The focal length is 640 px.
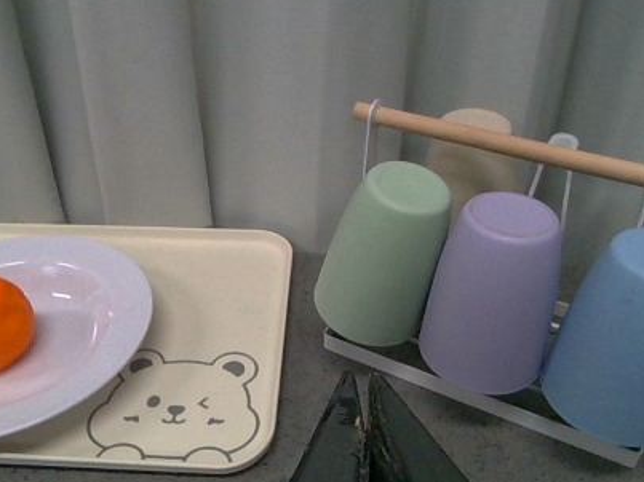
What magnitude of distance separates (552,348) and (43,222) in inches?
18.72

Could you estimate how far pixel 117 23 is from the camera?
18.93 inches

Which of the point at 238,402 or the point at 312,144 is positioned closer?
the point at 238,402

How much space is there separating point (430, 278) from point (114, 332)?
23.2cm

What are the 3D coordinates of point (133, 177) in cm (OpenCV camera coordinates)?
(-17.2, -5.8, 57.5)

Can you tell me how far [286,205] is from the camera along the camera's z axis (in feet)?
1.953

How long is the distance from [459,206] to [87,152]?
0.341 metres

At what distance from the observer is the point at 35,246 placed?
55.1 centimetres

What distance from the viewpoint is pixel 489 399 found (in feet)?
1.444

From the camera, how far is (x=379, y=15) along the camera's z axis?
0.497 metres

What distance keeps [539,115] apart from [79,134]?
40.5 cm

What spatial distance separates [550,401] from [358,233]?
15.0 cm

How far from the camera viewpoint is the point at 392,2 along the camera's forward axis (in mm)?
495

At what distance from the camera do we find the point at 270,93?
534 millimetres

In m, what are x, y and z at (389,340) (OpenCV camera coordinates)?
(0.044, 0.066, 0.421)

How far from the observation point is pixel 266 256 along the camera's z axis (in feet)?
1.972

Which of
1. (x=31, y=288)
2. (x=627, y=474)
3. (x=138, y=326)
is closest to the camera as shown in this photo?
(x=627, y=474)

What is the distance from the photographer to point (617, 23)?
0.528 m

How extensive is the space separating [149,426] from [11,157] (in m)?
0.290

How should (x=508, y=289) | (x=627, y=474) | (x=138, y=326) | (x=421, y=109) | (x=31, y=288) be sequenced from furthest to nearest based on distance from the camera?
(x=421, y=109) > (x=31, y=288) > (x=138, y=326) > (x=627, y=474) > (x=508, y=289)

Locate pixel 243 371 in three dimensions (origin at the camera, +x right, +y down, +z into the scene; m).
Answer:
(-0.058, 0.097, 0.471)

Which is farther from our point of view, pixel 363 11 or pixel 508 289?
pixel 363 11

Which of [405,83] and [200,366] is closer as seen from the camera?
[200,366]
